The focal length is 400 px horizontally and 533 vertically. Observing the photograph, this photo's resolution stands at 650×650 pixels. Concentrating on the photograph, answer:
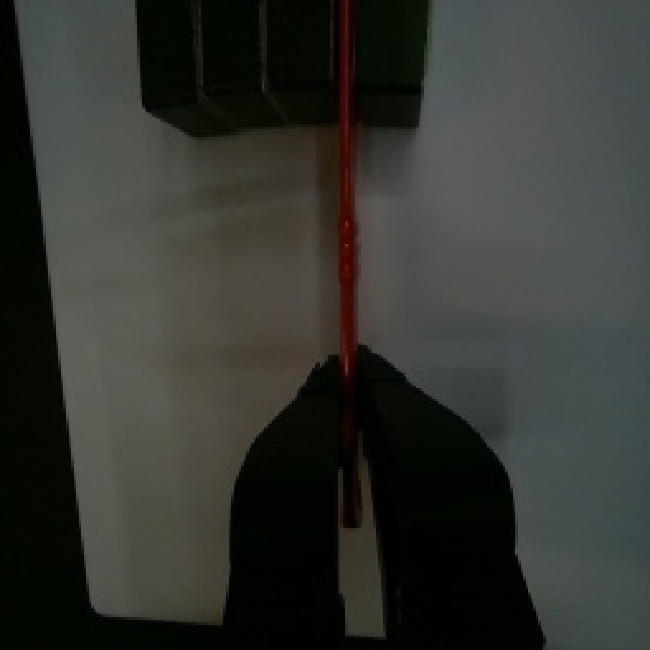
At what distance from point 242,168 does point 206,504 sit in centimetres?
11.1

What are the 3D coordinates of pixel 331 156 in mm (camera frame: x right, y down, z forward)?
(1, -49, 152)

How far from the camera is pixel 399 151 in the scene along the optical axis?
0.15 metres

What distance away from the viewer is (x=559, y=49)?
0.13m

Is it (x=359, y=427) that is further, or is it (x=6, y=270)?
(x=6, y=270)

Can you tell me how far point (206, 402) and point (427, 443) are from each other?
0.12 metres

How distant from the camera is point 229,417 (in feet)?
0.56

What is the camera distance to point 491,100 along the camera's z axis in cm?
13.9

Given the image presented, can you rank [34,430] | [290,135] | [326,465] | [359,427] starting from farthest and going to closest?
[34,430] → [290,135] → [359,427] → [326,465]

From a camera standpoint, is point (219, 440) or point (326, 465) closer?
point (326, 465)

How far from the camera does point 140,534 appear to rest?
186mm

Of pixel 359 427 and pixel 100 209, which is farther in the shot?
pixel 100 209

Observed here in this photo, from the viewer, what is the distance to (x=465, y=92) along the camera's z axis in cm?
14.1

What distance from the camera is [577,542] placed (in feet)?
0.49

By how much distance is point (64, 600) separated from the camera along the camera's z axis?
7.84 inches

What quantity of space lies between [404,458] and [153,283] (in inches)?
5.24

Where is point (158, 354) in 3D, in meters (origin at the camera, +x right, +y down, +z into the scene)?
(-0.074, 0.009, 0.174)

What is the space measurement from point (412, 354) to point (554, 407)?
0.177 ft

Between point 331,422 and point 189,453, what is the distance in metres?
0.11

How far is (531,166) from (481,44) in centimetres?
3.7

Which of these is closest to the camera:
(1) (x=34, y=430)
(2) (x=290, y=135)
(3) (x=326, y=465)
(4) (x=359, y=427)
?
(3) (x=326, y=465)

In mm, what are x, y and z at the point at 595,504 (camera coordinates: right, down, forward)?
(100, 50, 147)

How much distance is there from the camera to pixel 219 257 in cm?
16.4
